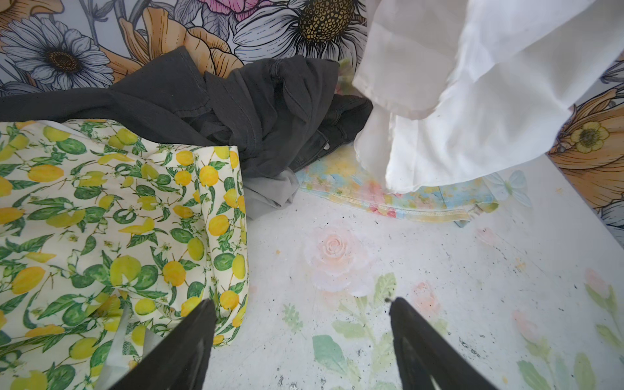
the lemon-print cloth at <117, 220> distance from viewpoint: 213 millimeters
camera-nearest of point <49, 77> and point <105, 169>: point <105, 169>
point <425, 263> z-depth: 352 millimeters
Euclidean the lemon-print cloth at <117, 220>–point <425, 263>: 410 millimeters
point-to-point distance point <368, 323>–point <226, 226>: 229 millimeters
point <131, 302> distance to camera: 243 millimeters
